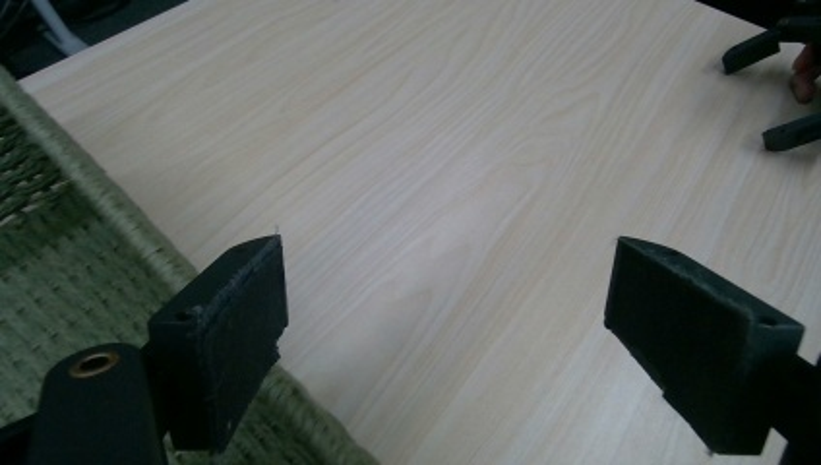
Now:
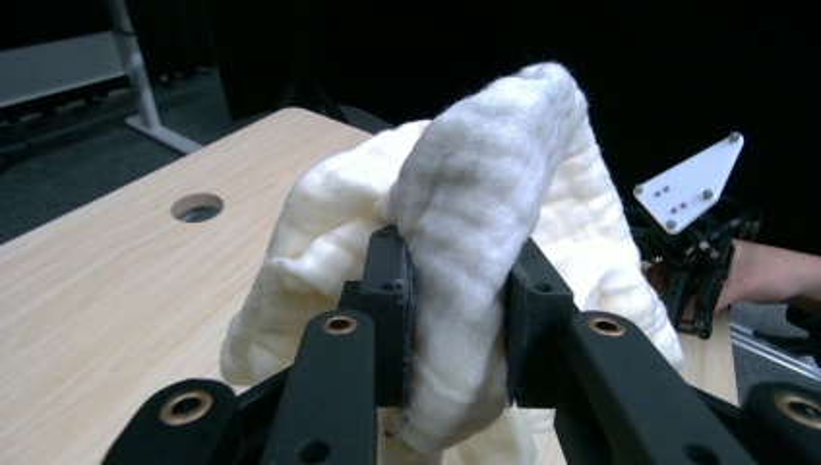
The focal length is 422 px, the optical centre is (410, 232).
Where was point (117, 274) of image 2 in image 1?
[272, 38]
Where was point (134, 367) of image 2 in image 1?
[298, 111]
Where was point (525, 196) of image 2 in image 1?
out of view
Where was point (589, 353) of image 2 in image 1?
on the gripper
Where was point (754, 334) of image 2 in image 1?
out of view
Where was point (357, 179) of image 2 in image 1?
out of view
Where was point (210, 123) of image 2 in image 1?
out of view
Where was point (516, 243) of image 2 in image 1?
out of view
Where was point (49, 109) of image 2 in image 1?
out of view
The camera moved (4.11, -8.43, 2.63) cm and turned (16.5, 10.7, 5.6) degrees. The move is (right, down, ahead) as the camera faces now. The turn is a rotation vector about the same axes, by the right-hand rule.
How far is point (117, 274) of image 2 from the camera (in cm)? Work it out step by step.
In image 1: (272, 38)
Lens distortion: small
Corrected for the turn = (272, 38) rotated by (-16.5, -10.7, -5.6) degrees = (181, 179)
Shift in y = 179 - 274 = -95 px
Pixels from centre = 179 - 232 = -53 px
Depth = (focal length * move down - pixels from centre * move ahead) / shift = (422 * (-8.43) - (-53) * 2.63) / (-95) = (-3557.46 - (-139.39)) / (-95) = -3418.07 / (-95) = 36.0 cm
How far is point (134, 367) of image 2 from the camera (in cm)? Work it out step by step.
In image 1: (298, 111)
Lens distortion: small
Corrected for the turn = (298, 111) rotated by (-16.5, -10.7, -5.6) degrees = (208, 248)
Shift in y = 248 - 367 = -119 px
Pixels from centre = 248 - 232 = 16 px
Depth = (focal length * move down - pixels from centre * move ahead) / shift = (422 * (-8.43) - 16 * 2.63) / (-119) = (-3557.46 - 42.08) / (-119) = -3599.54 / (-119) = 30.2 cm
